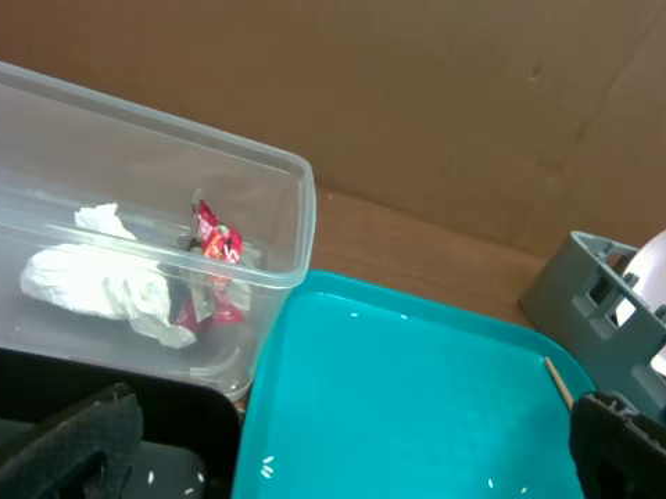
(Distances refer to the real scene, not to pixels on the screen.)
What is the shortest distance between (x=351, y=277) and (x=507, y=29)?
341mm

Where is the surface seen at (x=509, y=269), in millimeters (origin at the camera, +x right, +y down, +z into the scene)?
(238, 27, 593)

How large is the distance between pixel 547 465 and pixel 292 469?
0.194m

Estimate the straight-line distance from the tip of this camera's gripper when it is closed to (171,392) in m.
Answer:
0.167

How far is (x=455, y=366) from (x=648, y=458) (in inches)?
12.76

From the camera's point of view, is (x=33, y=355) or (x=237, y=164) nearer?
(x=33, y=355)

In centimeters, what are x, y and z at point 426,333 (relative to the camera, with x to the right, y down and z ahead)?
(8.6, 7.7, 40.8)

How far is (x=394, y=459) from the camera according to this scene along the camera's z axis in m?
0.285

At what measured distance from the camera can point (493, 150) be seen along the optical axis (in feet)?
1.916

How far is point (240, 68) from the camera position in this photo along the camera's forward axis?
1.783ft

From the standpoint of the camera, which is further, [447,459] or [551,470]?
[551,470]

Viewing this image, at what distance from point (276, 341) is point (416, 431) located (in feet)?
0.393

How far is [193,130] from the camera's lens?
1.198 ft

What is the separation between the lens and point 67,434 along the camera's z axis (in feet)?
0.243

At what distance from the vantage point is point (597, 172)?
596mm

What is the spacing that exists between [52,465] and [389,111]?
0.545 metres

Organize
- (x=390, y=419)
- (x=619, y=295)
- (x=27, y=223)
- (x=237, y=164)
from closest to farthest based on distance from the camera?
1. (x=27, y=223)
2. (x=390, y=419)
3. (x=237, y=164)
4. (x=619, y=295)

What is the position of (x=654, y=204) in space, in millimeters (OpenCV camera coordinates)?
(461, -65, 617)

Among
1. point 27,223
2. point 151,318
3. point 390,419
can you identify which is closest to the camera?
point 27,223

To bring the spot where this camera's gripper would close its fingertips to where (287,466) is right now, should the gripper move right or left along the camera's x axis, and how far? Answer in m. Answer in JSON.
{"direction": "left", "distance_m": 0.030}

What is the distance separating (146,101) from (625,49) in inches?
22.94

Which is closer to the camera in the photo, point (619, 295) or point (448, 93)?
point (619, 295)

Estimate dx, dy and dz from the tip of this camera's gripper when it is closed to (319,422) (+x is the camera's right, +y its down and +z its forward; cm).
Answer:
(-1.3, 7.8, 19.8)

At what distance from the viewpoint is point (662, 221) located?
631mm

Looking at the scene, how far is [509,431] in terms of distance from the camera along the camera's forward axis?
0.336 m

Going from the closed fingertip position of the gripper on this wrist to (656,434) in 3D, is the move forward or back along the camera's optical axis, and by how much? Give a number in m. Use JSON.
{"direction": "back", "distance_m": 0.026}

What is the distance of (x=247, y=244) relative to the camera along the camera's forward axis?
0.411 m
